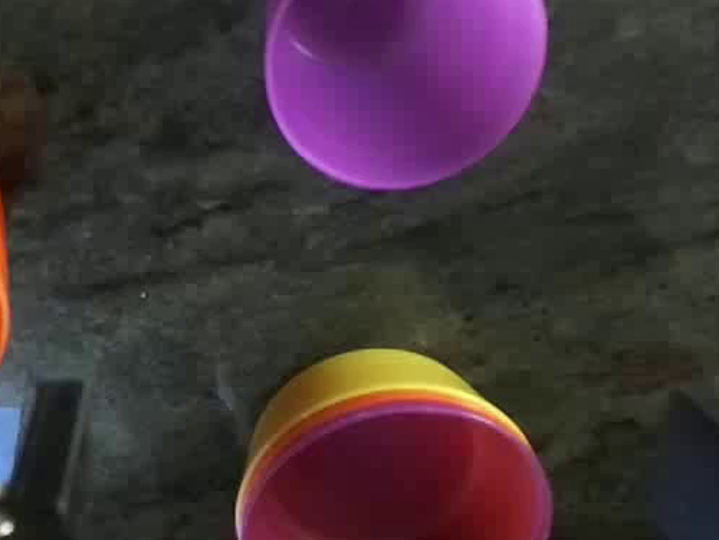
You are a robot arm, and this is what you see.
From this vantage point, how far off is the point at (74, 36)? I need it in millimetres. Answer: 358 millimetres.
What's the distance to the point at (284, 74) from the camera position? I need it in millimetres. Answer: 340 millimetres.
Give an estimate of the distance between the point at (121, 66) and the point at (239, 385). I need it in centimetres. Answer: 14.3 centimetres.
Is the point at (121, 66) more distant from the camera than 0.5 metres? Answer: No.
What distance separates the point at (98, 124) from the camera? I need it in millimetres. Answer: 374 millimetres.
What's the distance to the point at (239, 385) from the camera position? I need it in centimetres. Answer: 43.7 centimetres.
